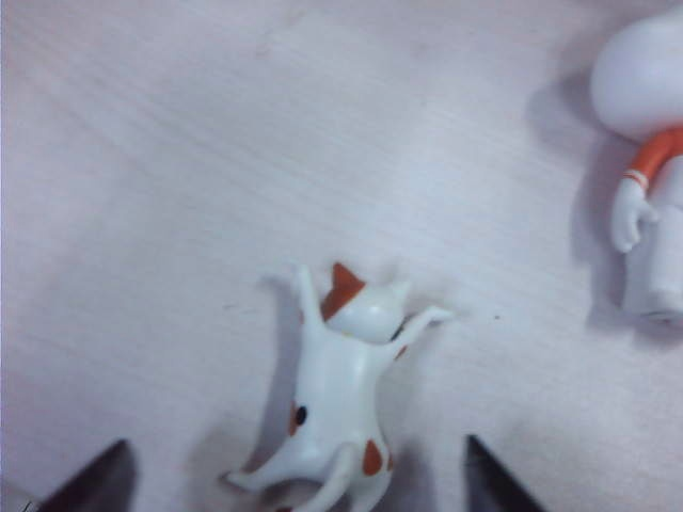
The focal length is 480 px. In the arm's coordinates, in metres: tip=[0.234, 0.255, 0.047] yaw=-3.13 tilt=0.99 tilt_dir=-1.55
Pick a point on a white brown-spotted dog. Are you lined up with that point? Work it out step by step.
White brown-spotted dog: pixel (342, 395)
Where the gripper would land, going straight down: (306, 446)
Gap right in the image: about 0.008 m
Gap up in the image: about 0.011 m
Image right, in the arm's axes = (cos(yaw), sin(yaw)) = (cos(-3.13), sin(-3.13)) = (-1.000, -0.012)
Image up, in the arm's axes = (-sin(yaw), cos(yaw)) = (0.012, -1.000)
Move = gap right * image right + gap up * image up = 0.008 * (-1.000, -0.012) + 0.011 * (0.012, -1.000) = (-0.008, -0.011) m
Goal = tip + move = (0.234, 0.255) + (-0.008, -0.011) = (0.226, 0.244) m
Length of the move = sqrt((-0.008)^2 + (-0.011)^2) = 0.014 m
Lined up (within 0.02 m)? 0.014 < 0.02, so yes
